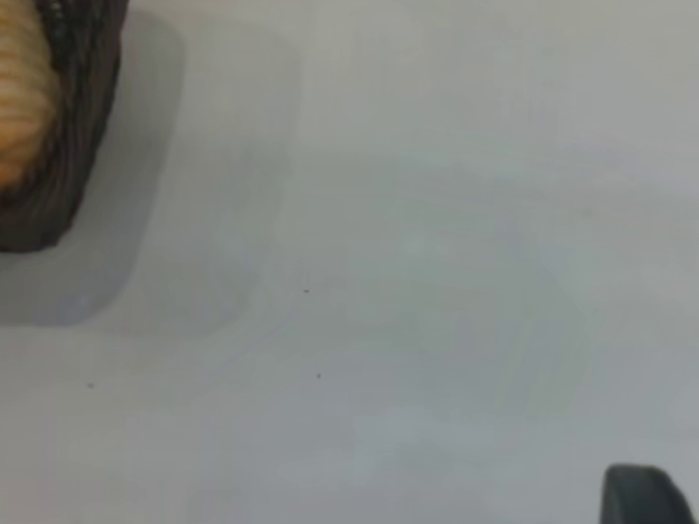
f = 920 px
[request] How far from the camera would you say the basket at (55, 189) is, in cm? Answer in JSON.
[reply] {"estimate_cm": 39.5}
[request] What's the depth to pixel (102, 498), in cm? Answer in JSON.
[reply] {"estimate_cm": 41.8}
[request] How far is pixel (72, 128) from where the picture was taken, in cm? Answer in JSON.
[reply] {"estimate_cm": 40.4}
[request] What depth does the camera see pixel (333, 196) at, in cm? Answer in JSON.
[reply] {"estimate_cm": 49.6}
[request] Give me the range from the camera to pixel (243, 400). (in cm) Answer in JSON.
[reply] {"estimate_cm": 44.1}
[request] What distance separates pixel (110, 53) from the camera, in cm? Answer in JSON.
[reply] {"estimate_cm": 43.1}
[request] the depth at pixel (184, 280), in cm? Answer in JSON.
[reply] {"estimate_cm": 47.0}
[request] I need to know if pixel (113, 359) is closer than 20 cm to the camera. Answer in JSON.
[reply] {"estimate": false}
